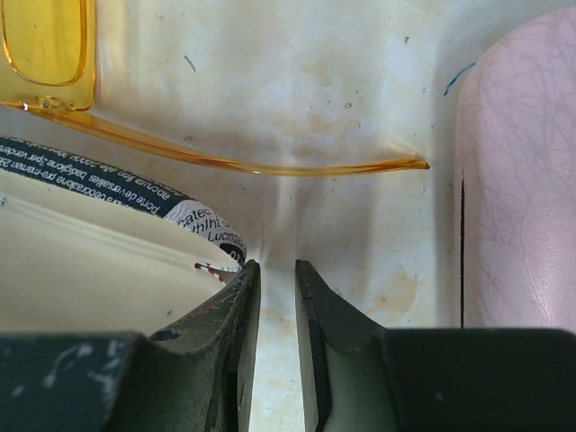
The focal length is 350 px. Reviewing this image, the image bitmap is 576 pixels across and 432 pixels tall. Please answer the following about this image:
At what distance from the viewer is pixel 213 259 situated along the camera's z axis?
0.156m

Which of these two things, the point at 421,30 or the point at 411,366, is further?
the point at 421,30

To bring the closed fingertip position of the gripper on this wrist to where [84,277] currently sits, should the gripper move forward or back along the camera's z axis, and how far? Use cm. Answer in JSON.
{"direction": "forward", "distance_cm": 2.8}

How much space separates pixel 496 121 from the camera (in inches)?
3.55

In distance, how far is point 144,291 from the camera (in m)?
0.170

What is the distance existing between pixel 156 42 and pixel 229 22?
3.3cm

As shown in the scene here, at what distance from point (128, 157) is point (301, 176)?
0.082 m

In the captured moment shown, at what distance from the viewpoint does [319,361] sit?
0.070 meters

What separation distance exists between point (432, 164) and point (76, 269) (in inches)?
6.81

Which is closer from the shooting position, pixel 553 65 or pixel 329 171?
pixel 553 65

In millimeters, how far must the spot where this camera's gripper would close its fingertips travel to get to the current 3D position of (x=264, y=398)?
75

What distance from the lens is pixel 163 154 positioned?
156mm

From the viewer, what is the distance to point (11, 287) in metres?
0.191

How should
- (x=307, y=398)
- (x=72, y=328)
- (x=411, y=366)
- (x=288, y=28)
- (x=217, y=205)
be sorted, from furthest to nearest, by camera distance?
(x=72, y=328) > (x=217, y=205) > (x=288, y=28) > (x=307, y=398) > (x=411, y=366)

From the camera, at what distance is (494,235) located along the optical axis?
96 mm

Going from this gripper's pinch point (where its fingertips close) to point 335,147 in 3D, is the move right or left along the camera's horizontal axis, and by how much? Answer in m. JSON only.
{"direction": "right", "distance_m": 0.022}

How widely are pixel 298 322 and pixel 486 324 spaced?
0.066m

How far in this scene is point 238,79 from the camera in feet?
0.456

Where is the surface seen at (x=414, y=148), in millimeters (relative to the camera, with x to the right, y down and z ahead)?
(46, -26, 129)

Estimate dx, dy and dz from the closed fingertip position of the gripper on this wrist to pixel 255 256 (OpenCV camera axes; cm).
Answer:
(-1.1, -0.4, 0.8)

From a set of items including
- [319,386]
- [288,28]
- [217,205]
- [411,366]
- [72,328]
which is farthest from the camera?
[72,328]

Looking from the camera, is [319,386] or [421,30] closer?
[319,386]

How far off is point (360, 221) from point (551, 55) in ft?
0.255

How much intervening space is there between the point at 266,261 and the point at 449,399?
12.8 centimetres

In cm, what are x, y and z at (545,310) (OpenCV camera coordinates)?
(6.9, 2.4, 9.3)

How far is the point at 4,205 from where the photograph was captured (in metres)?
0.179

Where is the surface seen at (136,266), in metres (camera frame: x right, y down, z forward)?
(-0.072, 0.023, 0.168)
